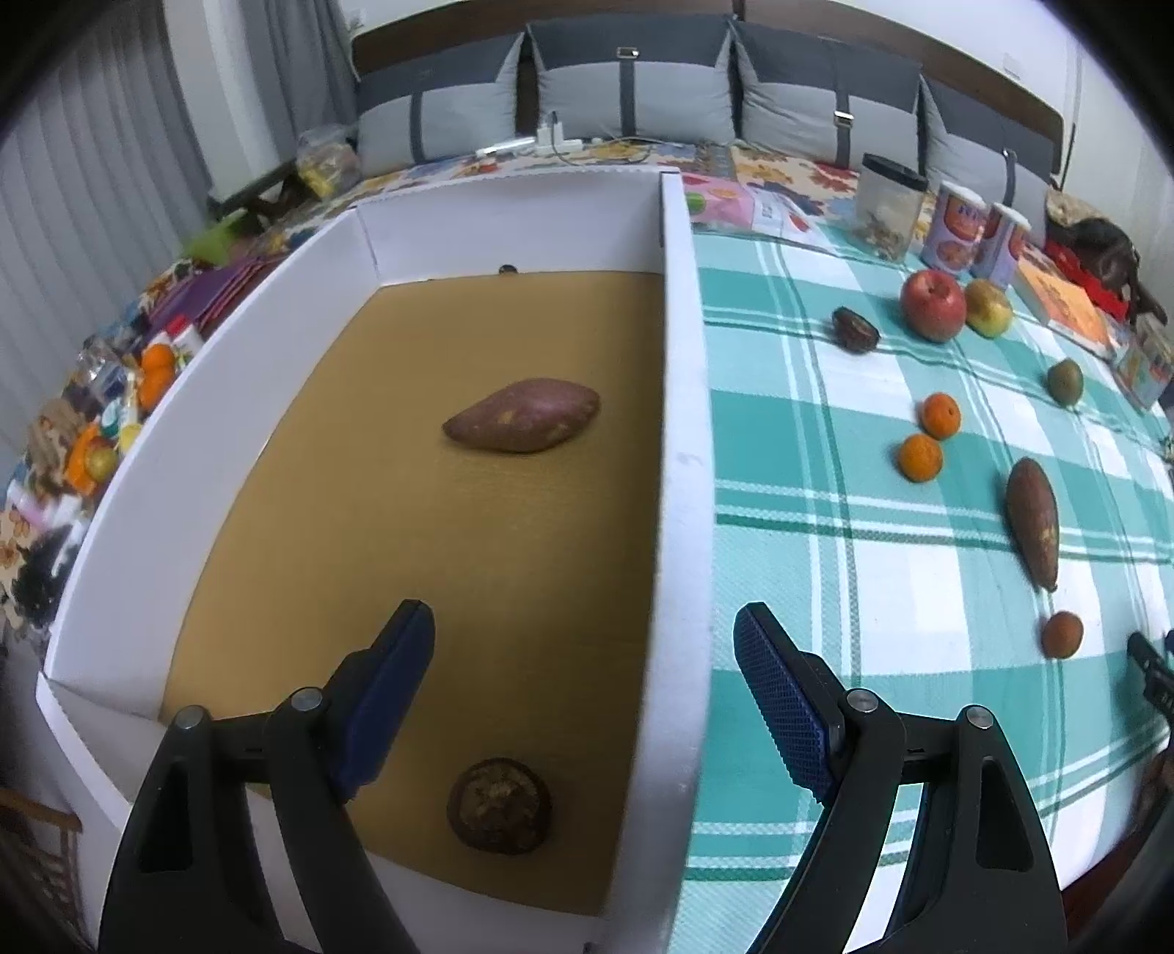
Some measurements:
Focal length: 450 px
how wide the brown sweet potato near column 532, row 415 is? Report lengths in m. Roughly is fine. Best guess: 0.04 metres.
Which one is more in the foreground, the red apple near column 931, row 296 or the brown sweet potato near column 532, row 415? The closer one is the brown sweet potato.
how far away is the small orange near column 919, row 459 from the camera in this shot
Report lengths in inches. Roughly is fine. It's about 9 inches away.
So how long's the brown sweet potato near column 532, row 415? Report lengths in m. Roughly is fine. Around 0.08 metres, longest side.
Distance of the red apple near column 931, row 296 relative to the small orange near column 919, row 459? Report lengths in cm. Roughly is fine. Close to 18 centimetres.
